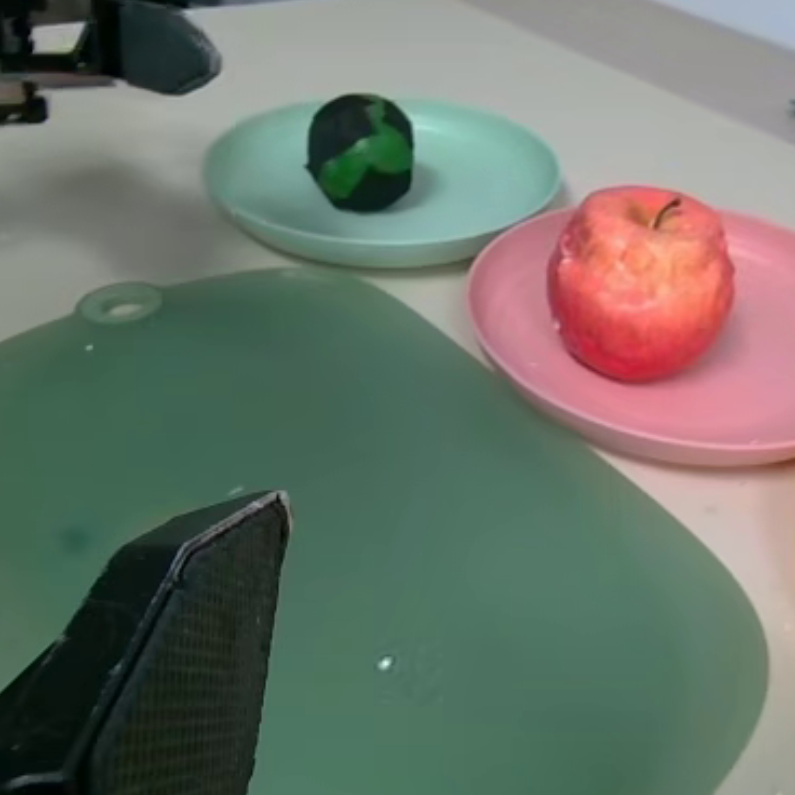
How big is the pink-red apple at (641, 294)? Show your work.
Real size: about 7.9 cm
Opposite edges: (641, 189), (641, 381)
Apparent size = 381 - 189 = 192 px
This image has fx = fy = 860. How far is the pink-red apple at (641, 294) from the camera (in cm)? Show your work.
Depth = focal length * real size / apparent size = 860 * 7.9 / 192 = 35.4 cm
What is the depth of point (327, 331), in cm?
37.9
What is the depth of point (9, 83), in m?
0.32
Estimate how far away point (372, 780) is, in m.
0.23
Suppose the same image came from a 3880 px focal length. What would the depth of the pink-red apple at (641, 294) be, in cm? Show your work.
Depth = focal length * real size / apparent size = 3880 * 7.9 / 192 = 159.6 cm
